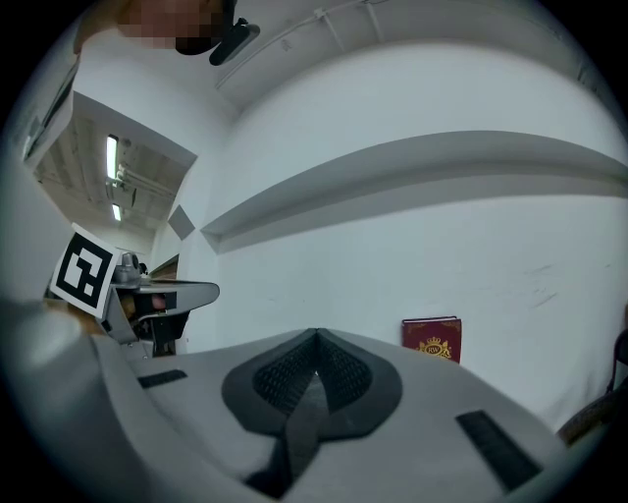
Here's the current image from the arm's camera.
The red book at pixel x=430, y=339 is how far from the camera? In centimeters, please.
29.6 centimeters
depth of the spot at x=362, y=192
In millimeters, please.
518 millimeters
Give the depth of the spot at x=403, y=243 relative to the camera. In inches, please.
16.7 inches
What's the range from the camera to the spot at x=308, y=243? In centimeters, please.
59.0 centimeters
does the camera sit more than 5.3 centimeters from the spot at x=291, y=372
Yes
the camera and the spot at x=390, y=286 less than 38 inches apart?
Yes
